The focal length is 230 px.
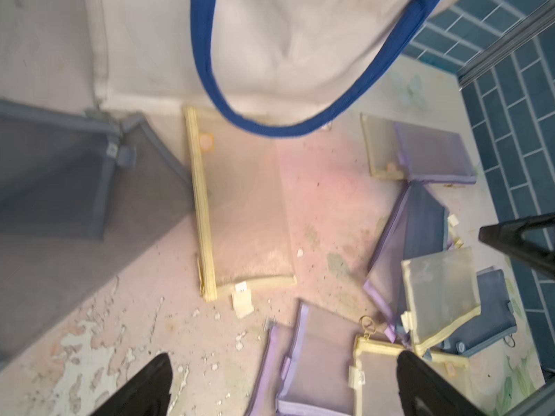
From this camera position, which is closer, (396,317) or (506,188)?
(396,317)

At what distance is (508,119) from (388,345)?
63.8cm

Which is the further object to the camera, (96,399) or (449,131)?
(449,131)

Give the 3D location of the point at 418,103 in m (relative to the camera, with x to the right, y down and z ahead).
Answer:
(0.312, -0.216, 0.517)

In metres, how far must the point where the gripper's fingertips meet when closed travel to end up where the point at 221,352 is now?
0.190

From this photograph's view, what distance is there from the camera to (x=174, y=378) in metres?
0.226

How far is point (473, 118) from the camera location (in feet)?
2.121

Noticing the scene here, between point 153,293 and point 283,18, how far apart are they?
0.258 meters

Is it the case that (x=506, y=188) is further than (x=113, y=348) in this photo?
Yes

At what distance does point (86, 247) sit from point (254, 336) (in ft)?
0.627

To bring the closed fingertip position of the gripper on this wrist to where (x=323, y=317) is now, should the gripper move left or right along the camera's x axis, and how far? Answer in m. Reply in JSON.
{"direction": "right", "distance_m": 0.058}

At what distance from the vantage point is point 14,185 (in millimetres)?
218

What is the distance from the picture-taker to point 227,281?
0.267 metres

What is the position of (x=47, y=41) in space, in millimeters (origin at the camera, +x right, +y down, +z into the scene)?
(-241, -164, 263)

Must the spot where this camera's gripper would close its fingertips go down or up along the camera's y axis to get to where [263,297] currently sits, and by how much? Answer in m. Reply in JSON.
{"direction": "down", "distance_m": 0.047}

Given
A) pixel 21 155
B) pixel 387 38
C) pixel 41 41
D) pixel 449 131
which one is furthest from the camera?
pixel 449 131

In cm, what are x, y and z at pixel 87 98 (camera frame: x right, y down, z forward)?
(-20.2, -10.9, 26.2)

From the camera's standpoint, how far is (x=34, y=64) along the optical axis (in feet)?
0.829

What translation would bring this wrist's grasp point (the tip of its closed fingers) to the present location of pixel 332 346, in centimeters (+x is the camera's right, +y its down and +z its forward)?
(6.8, 11.4, 20.1)

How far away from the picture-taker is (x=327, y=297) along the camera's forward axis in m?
0.310

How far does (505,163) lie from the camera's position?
0.585 metres

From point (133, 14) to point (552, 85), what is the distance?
80.2 centimetres

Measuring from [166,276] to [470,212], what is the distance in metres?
0.598

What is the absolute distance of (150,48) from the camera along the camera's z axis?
0.213 m

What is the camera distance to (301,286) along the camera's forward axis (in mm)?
300

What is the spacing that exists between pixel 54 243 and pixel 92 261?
0.033 meters

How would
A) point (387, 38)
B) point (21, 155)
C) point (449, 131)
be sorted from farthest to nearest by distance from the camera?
1. point (449, 131)
2. point (21, 155)
3. point (387, 38)
